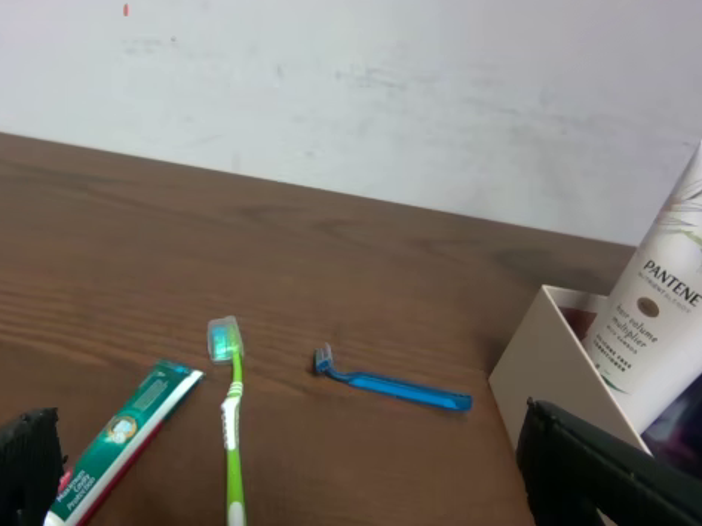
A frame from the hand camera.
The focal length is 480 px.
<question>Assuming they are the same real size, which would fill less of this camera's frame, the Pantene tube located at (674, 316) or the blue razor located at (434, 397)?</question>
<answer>the blue razor</answer>
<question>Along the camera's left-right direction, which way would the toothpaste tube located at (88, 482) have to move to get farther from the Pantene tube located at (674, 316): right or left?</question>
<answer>left</answer>
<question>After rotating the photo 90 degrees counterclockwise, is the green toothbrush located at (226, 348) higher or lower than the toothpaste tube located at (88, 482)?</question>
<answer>higher</answer>
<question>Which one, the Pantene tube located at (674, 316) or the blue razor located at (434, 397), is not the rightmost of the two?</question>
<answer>the blue razor</answer>
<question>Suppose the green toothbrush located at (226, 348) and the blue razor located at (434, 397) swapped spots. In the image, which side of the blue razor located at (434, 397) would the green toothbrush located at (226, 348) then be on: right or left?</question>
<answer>right</answer>
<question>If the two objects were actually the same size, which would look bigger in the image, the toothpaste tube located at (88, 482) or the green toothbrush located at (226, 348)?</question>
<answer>the toothpaste tube</answer>
